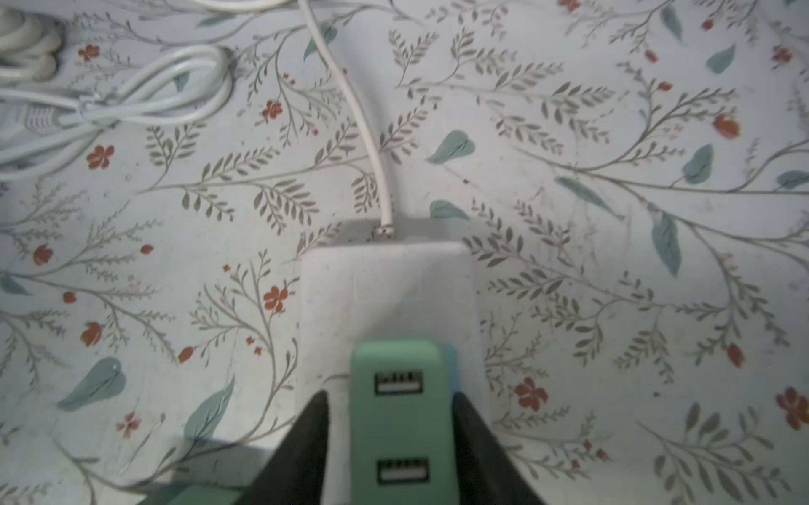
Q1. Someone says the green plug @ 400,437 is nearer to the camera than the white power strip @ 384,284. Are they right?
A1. yes

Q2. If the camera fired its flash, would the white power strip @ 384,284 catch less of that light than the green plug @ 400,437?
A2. yes

